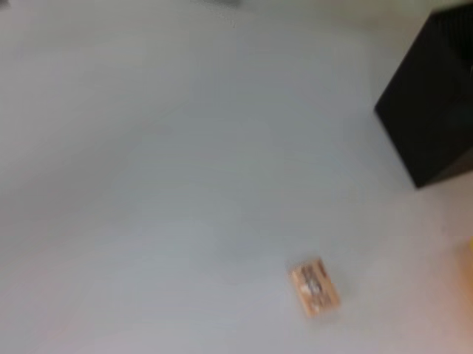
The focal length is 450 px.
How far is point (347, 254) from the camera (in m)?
0.30
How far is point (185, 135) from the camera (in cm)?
33.1
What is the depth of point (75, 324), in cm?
28.1
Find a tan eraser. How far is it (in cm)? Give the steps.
Position in the image: (311, 279)
Endpoints: (298, 294), (330, 280)
Size in pixels = sqrt((330 - 298)**2 + (294 - 280)**2) = 35 px
Physical size ~ 2.2 cm
Depth = focal length * physical size / size in pixels = 450 * 2.2 / 35 = 28.3 cm
